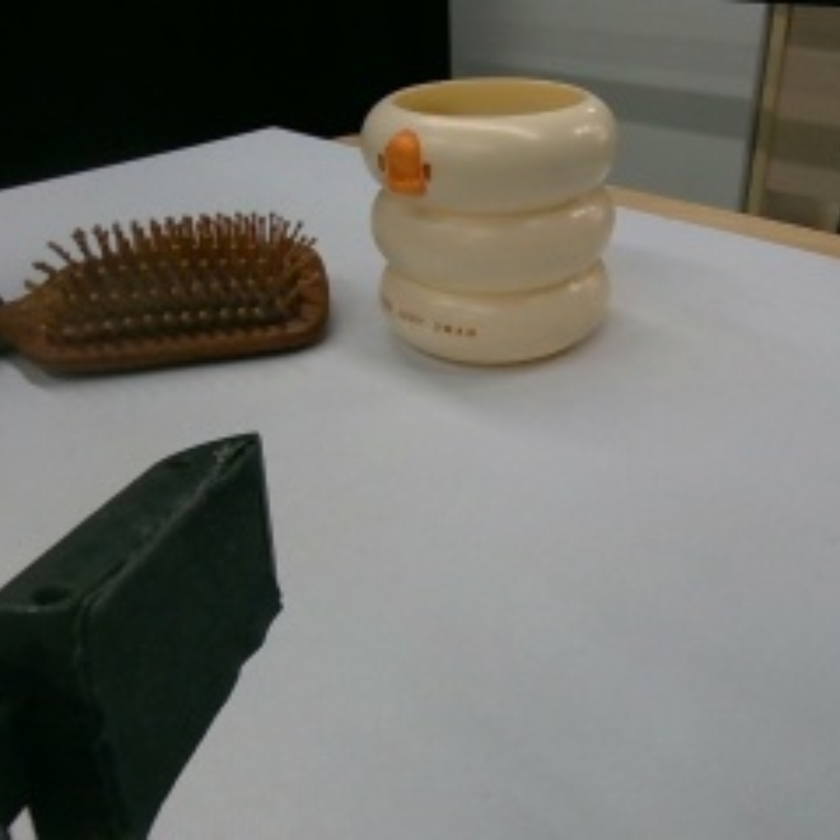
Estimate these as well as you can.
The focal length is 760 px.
> How far are the cup @ (491, 218) and the brush @ (166, 299) from each other?
Approx. 14.5 centimeters.
> teleop here, will the cup fit between the pads at 20 centimeters open? Write 1 for yes and 0 for no.
1
> depth from camera for the cup
Approx. 28.5 centimeters.
> Depth of the brush from the viewer?
Approx. 31.8 centimeters.
